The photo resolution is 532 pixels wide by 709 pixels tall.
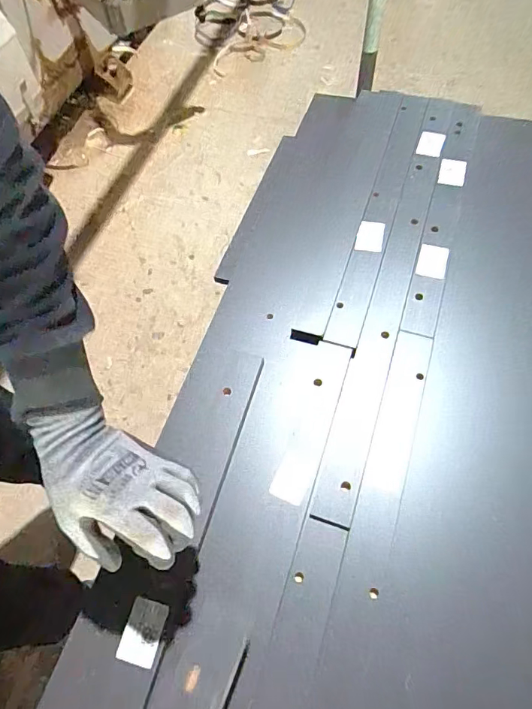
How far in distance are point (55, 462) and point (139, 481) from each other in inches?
2.92

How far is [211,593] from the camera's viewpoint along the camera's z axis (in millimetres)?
514

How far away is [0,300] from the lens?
35.3cm

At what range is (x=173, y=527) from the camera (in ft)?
1.248

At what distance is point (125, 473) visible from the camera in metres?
0.394

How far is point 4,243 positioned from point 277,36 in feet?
7.266

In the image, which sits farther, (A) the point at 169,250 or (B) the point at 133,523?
(A) the point at 169,250

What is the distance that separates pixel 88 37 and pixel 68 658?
6.762ft

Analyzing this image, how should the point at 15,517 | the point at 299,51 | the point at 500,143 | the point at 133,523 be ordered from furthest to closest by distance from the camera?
the point at 299,51 → the point at 15,517 → the point at 500,143 → the point at 133,523

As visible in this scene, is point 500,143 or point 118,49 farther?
point 118,49

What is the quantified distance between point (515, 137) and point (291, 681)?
0.900 m

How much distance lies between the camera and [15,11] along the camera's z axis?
1.403 metres

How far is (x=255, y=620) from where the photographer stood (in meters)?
0.504

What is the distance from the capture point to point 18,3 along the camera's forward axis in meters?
1.390

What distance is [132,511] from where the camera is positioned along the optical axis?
375 mm

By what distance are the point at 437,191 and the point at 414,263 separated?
174mm

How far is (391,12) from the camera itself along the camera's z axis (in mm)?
1782

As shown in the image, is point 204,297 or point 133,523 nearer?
point 133,523

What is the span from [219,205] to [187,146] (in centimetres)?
32.2

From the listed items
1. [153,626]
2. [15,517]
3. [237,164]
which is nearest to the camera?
[153,626]

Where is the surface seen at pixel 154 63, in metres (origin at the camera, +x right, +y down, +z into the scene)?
(-0.495, -1.292, 1.983)

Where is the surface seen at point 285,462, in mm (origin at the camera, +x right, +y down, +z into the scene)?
(25, 138, 571)

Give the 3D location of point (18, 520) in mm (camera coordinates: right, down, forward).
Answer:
(-653, 437, 1179)
